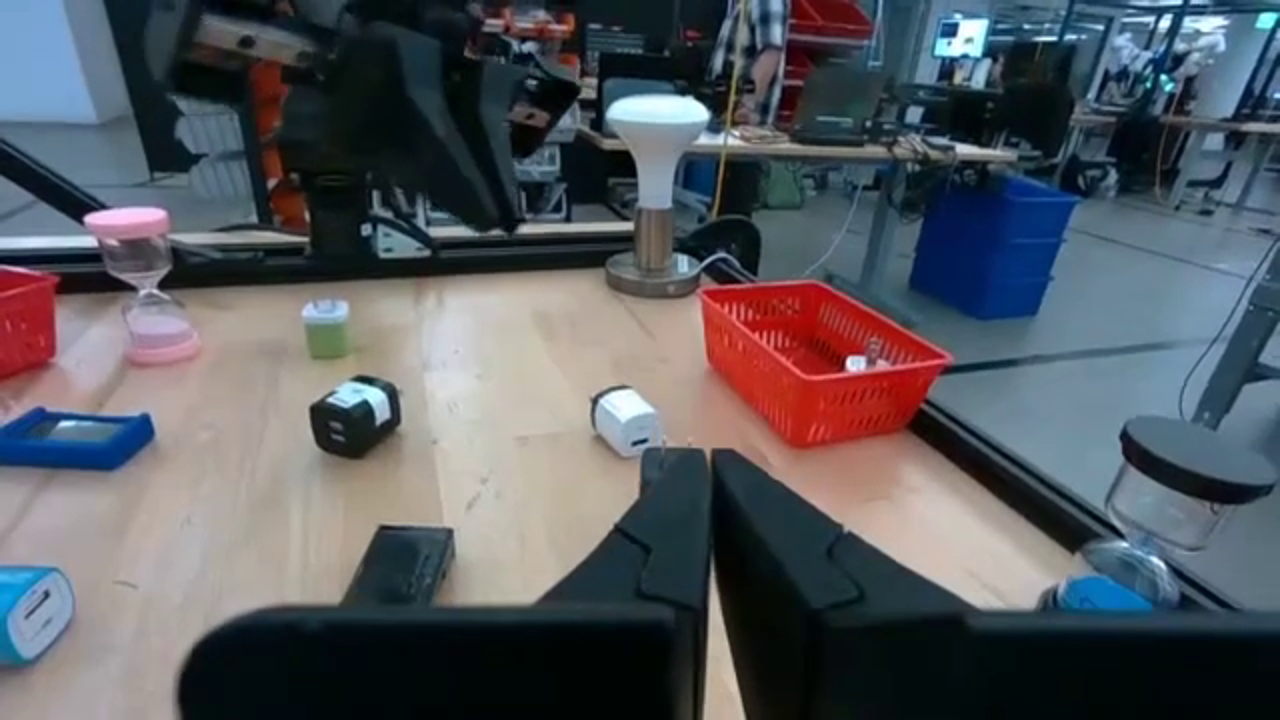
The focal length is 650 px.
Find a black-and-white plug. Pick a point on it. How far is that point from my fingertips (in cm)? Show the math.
Where the fingertips would meet: pixel (706, 473), depth: about 10.9 cm
Black-and-white plug: pixel (355, 419), depth: about 35.4 cm
Ahead = object depth - fingertip depth = 35.4 - 10.9 = 24.5 cm
Right of the fingertips: about -16.9 cm
Down from the fingertips: about 1.2 cm
Straight-line distance = sqrt(ahead^2 + right^2 + down^2) = sqrt(24.5^2 + (-16.9)^2 + 1.2^2) = 29.8 cm
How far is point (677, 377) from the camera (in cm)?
47.8
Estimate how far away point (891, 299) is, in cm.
309.2
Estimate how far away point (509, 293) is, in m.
0.616
